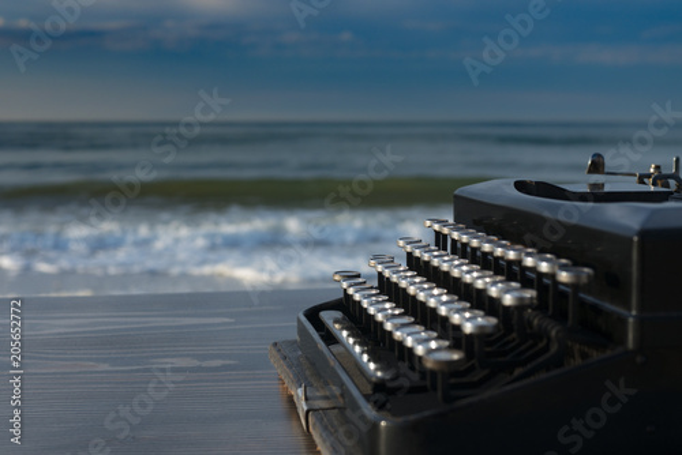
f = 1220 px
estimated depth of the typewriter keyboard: 66.4 centimetres
